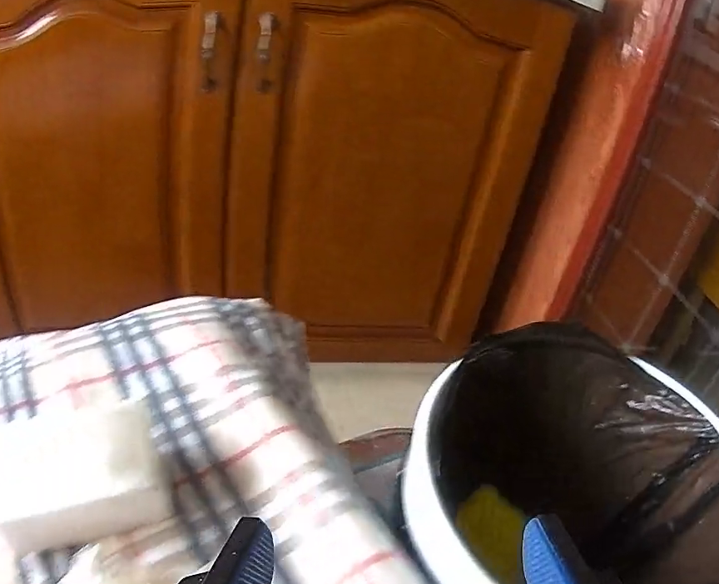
How far does the camera sit from point column 411, row 459 (cm)? Answer: Roughly 20.4 cm.
How far back from point column 462, row 571 is point column 404, row 306 along the optical axis (cm)? Answer: 71.7 cm behind.
Give me the range from the camera to point column 542, row 556. Answer in cm. Answer: Roughly 8.9 cm.
For this photo, is point column 565, row 309 or point column 485, row 447 closer to the camera? Answer: Point column 485, row 447 sits closer.
how far between point column 623, row 96 and point column 542, row 556
Answer in cm. Answer: Somewhere around 71.0 cm.
Tell me the distance between point column 565, row 309 and point column 462, row 571. Answer in cm. Answer: I get 64.9 cm.
What is the Euclidean distance between point column 411, row 459 and point column 485, row 447 (cm)? Answer: Estimated: 10.4 cm.
